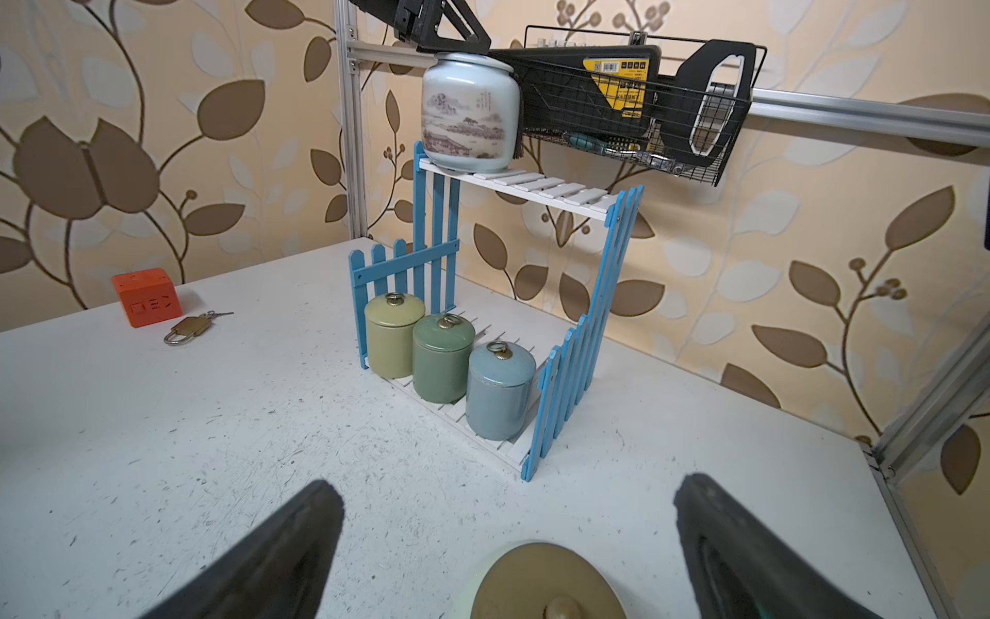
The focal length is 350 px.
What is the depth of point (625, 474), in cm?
42.8
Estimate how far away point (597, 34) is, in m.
0.545
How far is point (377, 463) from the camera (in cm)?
39.9
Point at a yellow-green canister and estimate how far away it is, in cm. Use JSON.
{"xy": [393, 312], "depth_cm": 45.7}
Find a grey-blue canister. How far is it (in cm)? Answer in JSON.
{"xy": [500, 364], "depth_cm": 39.4}
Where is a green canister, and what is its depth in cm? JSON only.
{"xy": [441, 334], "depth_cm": 43.3}
